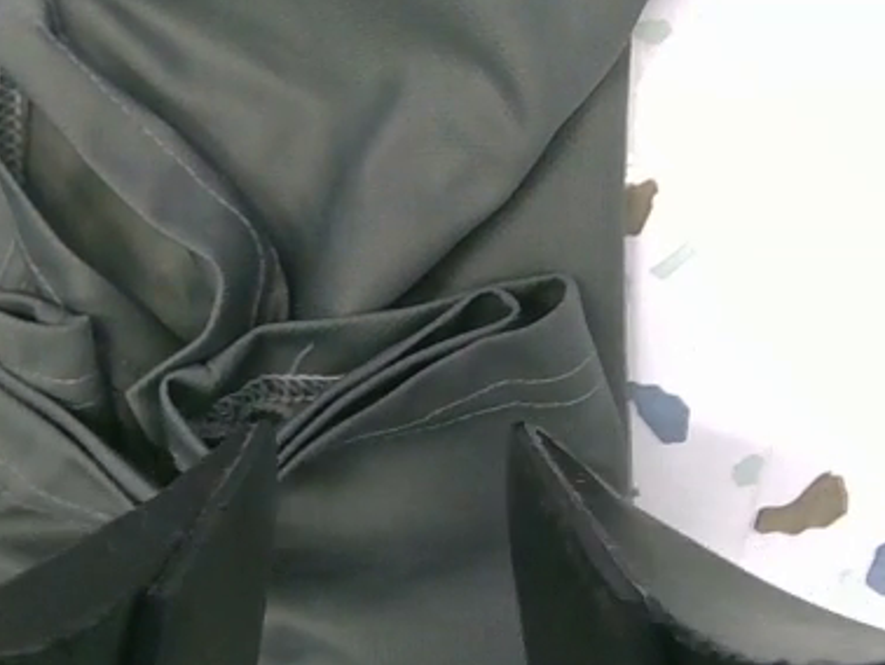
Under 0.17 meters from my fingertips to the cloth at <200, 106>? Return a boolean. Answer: True
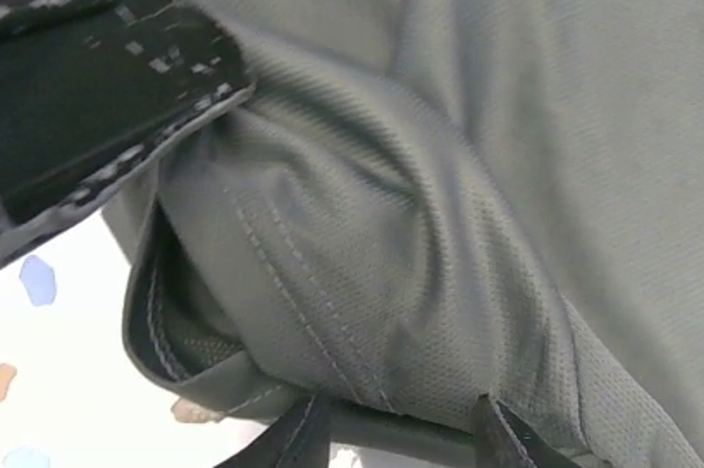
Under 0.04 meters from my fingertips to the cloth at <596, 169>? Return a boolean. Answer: False
